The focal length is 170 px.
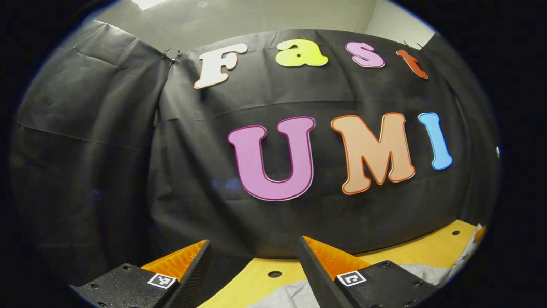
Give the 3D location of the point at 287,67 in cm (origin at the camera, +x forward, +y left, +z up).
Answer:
(67.9, -7.9, 45.8)

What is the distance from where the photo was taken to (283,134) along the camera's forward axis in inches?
23.75

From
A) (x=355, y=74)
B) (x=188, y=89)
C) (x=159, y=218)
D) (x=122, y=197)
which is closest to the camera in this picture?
(x=122, y=197)

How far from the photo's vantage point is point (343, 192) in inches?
20.99

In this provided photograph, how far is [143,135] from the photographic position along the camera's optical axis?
566 mm

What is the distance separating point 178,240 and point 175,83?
0.921 m

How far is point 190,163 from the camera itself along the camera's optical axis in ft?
2.099

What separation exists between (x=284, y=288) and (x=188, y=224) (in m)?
0.482

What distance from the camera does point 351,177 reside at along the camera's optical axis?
534mm

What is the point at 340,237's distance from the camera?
0.515 m

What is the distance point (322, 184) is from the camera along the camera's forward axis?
1.791ft

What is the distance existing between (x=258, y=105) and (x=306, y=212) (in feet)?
1.673

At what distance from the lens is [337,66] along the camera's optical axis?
64.8cm

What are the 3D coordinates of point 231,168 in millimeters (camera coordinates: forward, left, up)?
(624, 164, -64)

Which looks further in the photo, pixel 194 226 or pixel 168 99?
pixel 168 99

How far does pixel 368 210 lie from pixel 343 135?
0.339 m

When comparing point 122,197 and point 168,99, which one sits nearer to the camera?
point 122,197

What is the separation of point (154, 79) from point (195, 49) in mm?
415

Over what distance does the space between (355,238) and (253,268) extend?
0.427m

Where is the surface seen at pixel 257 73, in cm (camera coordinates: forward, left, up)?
(69.6, 6.1, 43.3)

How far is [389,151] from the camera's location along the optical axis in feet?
1.709

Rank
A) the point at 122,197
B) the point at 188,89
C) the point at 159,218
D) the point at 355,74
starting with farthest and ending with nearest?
the point at 188,89, the point at 355,74, the point at 159,218, the point at 122,197
